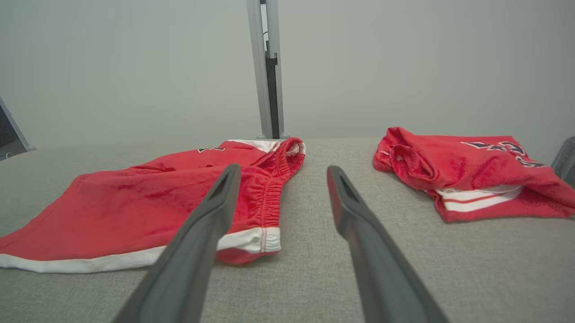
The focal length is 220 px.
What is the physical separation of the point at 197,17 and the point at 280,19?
9.33 inches

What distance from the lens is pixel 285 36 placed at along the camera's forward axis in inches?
24.59

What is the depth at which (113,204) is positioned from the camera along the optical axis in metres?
0.24

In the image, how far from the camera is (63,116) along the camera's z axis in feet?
2.59

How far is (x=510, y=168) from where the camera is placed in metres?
0.24

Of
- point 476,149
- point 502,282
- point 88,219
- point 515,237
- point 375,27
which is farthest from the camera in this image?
point 375,27

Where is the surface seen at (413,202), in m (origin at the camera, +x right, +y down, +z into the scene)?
(0.147, 0.050, 0.254)

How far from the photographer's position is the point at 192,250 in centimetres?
6.5

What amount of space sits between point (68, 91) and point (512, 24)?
140.1 centimetres

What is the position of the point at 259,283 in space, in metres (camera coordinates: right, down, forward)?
(-0.023, 0.104, 0.182)

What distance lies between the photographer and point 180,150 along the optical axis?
1.381 ft

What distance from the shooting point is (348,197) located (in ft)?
0.28

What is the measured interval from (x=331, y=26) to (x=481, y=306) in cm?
65.4

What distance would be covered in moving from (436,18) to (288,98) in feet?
1.50

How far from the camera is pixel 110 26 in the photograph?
24.99 inches

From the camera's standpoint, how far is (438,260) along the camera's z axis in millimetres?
192

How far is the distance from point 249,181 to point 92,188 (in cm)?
20.3

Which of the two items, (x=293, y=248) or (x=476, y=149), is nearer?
(x=293, y=248)

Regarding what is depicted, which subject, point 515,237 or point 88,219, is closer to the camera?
point 515,237

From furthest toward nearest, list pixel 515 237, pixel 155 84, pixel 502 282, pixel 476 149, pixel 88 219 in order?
pixel 155 84, pixel 476 149, pixel 88 219, pixel 515 237, pixel 502 282

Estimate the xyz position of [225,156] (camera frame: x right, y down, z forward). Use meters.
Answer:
(-0.079, -0.004, 0.286)

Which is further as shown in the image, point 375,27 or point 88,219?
point 375,27

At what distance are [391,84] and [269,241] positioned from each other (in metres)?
0.65
